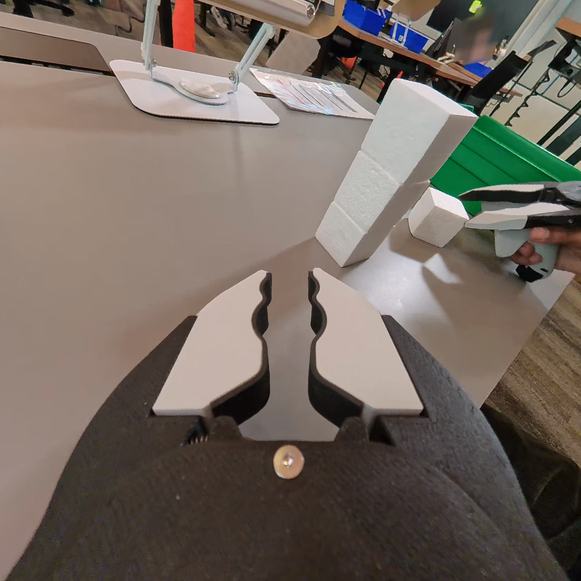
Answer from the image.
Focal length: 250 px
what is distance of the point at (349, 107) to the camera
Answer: approximately 62.2 centimetres
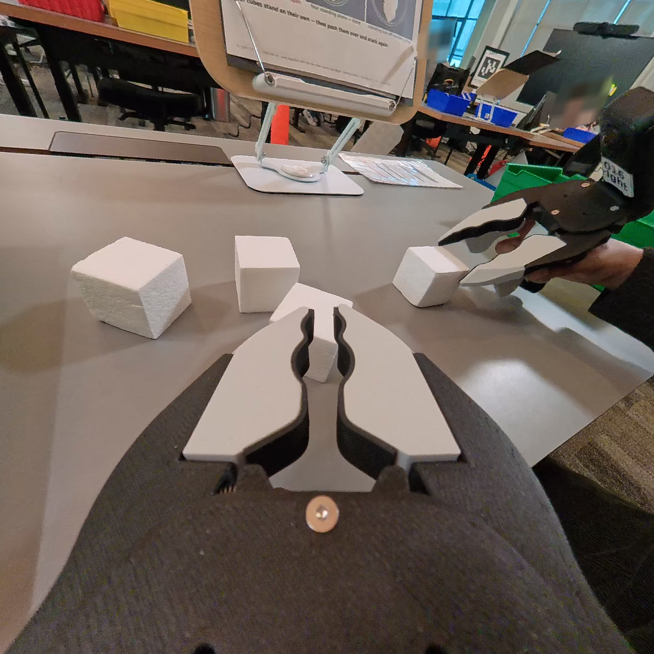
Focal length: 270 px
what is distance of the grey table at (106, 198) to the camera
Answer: approximately 33.6 centimetres
